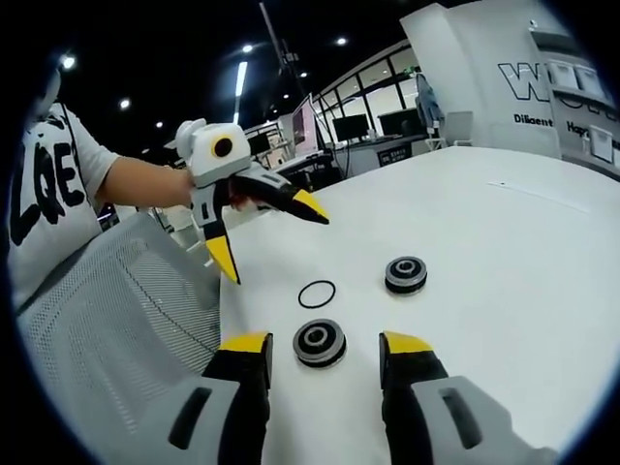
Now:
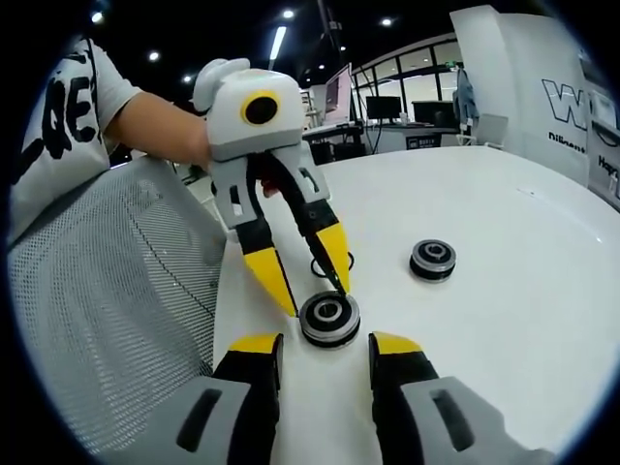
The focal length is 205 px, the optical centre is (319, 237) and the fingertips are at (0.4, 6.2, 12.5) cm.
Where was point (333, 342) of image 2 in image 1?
[323, 362]
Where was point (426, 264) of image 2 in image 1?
[399, 281]
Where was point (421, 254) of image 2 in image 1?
[393, 272]
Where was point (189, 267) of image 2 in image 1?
[188, 312]
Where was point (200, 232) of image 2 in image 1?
[192, 279]
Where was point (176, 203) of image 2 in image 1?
[166, 255]
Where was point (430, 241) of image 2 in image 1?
[401, 259]
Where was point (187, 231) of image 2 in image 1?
[180, 279]
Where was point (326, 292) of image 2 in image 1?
[313, 320]
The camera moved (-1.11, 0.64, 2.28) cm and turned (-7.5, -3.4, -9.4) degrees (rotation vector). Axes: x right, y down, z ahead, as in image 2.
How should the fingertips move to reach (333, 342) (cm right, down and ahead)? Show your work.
Same point in image 1: (323, 362)
Lens distortion: too large to triangulate
Estimated depth ≈ 11.9 cm
Right of the camera ≈ 0.9 cm
Down from the camera ≈ 6.8 cm
From the fingertips = (right, down, depth) − fingertips = (0.9, 6.8, 11.9) − (0.4, 6.2, 12.5) = (0.5, 0.6, -0.6) cm
Between the fingers? yes
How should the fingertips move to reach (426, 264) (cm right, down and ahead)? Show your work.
Same point in image 1: (399, 281)
Lens distortion: too large to triangulate
Estimated depth ≈ 15.2 cm
Right of the camera ≈ 8.9 cm
Down from the camera ≈ 2.3 cm
From the fingertips = (right, down, depth) − fingertips = (8.9, 2.3, 15.2) − (0.4, 6.2, 12.5) = (8.5, -3.9, 2.7) cm
Between the fingers? no
